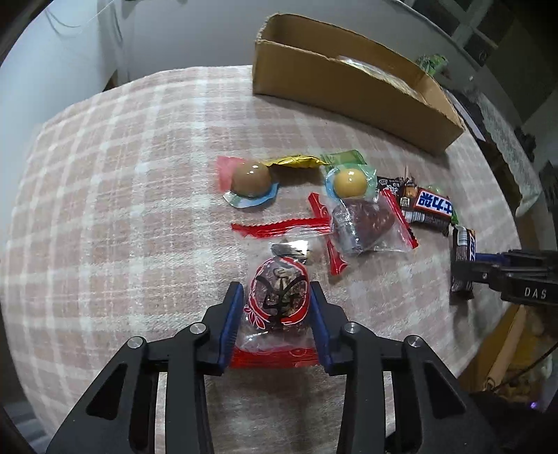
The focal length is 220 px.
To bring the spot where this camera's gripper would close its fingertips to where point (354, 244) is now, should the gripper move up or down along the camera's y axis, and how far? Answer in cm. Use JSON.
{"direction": "up", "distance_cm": 2.7}

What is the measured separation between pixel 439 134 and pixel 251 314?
0.27m

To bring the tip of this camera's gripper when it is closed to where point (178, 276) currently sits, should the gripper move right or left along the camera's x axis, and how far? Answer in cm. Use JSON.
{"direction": "left", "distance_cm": 5.9}

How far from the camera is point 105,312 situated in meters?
0.10

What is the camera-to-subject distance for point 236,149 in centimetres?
16.0

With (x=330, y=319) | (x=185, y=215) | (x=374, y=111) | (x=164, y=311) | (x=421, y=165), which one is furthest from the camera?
(x=421, y=165)

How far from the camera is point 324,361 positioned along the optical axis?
6.9 cm

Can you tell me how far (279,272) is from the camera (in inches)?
4.36

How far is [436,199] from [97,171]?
0.995 feet

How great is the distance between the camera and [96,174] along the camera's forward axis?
0.432 feet

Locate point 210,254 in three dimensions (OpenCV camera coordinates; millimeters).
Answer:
(-41, 14, 130)

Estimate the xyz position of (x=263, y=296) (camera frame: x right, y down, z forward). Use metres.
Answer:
(-0.006, 0.033, 0.106)

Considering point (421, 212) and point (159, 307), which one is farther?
point (421, 212)

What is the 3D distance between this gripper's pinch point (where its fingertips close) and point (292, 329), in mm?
34

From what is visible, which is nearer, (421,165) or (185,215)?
(185,215)

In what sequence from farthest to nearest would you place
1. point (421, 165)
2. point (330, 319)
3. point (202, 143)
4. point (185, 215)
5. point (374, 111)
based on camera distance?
point (421, 165) > point (374, 111) > point (202, 143) > point (185, 215) > point (330, 319)

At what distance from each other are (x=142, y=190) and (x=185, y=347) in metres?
0.12

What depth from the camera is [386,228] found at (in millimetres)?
132

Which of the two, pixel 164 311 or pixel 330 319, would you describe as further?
pixel 164 311

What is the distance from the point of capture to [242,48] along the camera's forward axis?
47.2 cm

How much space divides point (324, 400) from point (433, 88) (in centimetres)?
40.5

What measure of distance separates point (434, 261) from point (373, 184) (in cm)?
9.3

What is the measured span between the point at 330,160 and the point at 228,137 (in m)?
0.09

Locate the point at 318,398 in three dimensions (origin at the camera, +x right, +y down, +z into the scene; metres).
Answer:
(0.028, 0.108, 0.107)

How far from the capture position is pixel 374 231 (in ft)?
0.42

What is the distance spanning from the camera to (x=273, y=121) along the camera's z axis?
0.583 feet

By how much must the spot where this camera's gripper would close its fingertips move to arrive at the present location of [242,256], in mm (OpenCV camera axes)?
(-20, -19, 2)
